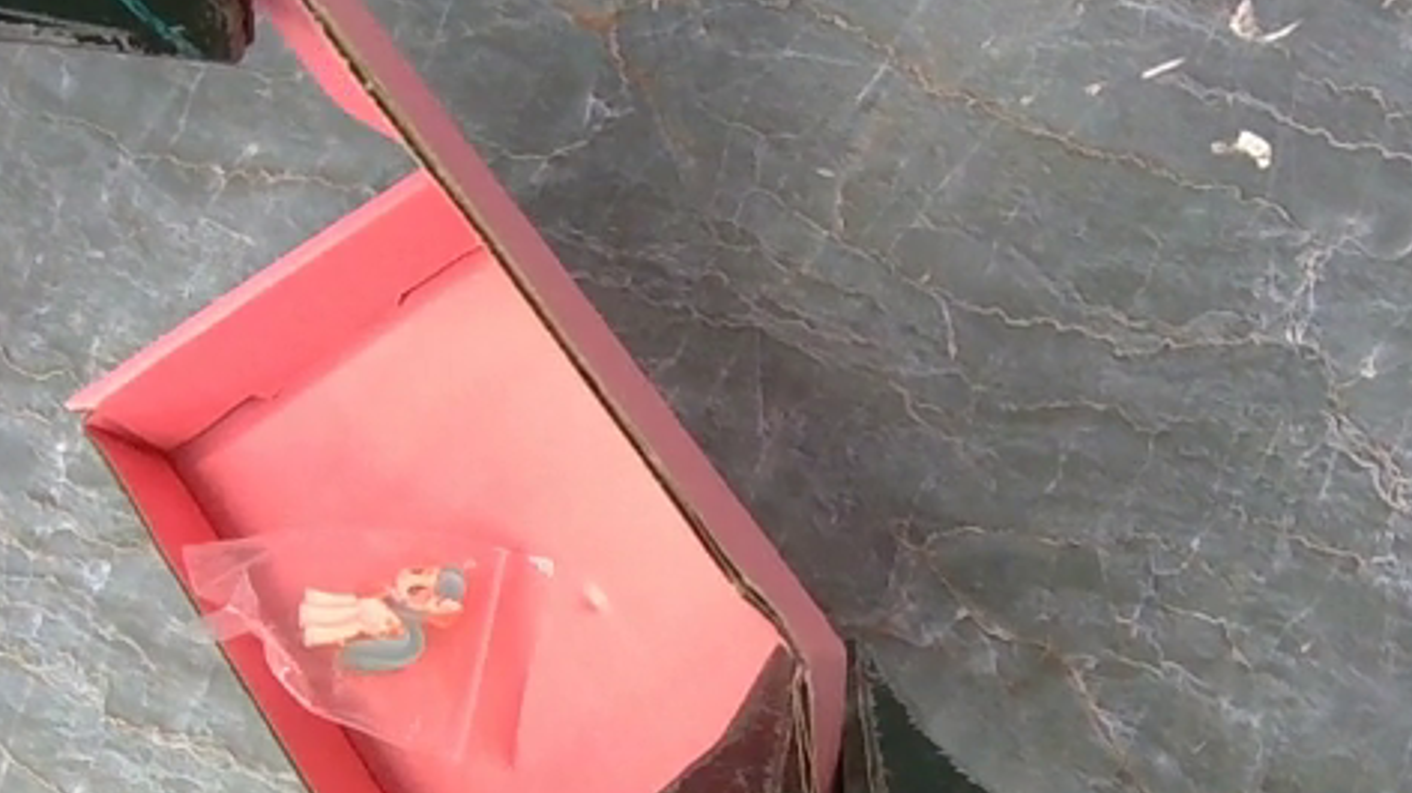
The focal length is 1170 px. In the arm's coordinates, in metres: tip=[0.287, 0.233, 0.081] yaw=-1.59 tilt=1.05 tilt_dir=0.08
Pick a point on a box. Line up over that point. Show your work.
Box: at (411, 375)
Going straight down, the gripper lands at: (886, 684)
Gap right in the image: about -0.093 m
Gap up in the image: about 0.061 m
Image right, in the arm's axes = (cos(yaw), sin(yaw)) = (cos(-1.59), sin(-1.59)) = (-0.019, -1.000)
Image up, in the arm's axes = (-sin(yaw), cos(yaw)) = (1.000, -0.019)
Move = gap right * image right + gap up * image up = -0.093 * (-0.019, -1.000) + 0.061 * (1.000, -0.019) = (0.063, 0.092) m
Target = tip + move = (0.287, 0.233) + (0.063, 0.092) = (0.350, 0.325) m
Length of the move = sqrt(0.063^2 + 0.092^2) = 0.112 m
Lined up before the move (within 0.02 m)? 0.112 >= 0.02, so no
